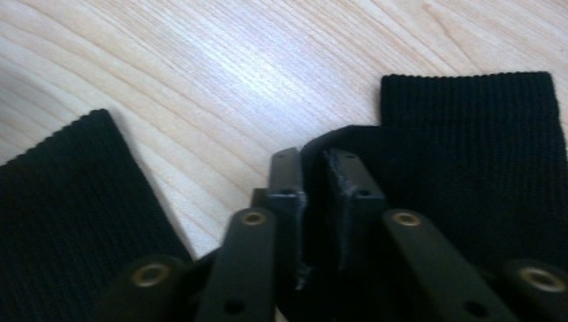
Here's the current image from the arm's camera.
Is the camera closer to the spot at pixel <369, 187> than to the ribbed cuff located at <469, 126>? yes
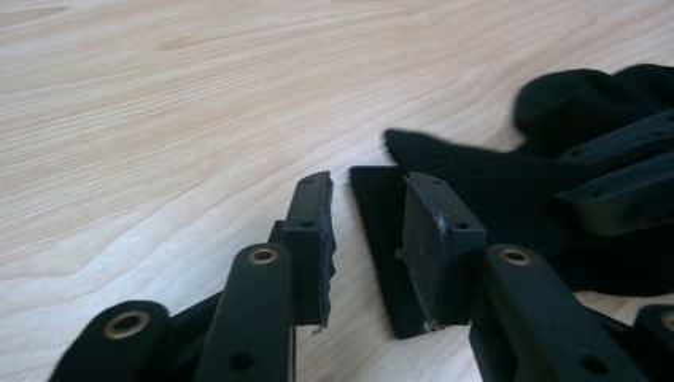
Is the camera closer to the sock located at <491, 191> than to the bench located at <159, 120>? yes
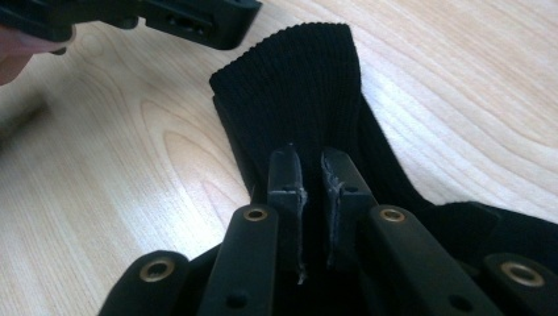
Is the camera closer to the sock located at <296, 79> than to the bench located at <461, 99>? yes
